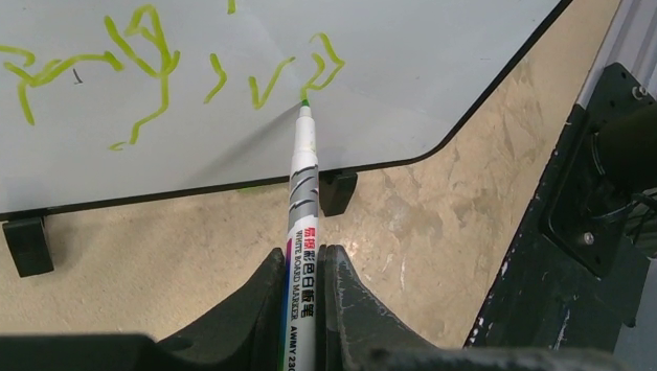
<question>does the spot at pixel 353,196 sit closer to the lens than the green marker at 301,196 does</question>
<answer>No</answer>
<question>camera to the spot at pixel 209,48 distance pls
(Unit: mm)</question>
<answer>The camera is 147 mm from the spot at pixel 209,48.</answer>
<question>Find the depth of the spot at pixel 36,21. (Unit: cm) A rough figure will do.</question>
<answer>It's 12 cm away.</answer>
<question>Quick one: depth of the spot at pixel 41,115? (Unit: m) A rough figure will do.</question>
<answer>Estimated at 0.15 m.</answer>
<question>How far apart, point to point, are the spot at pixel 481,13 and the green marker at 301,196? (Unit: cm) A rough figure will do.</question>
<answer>About 10 cm apart.</answer>
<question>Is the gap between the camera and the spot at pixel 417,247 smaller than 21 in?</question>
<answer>Yes</answer>
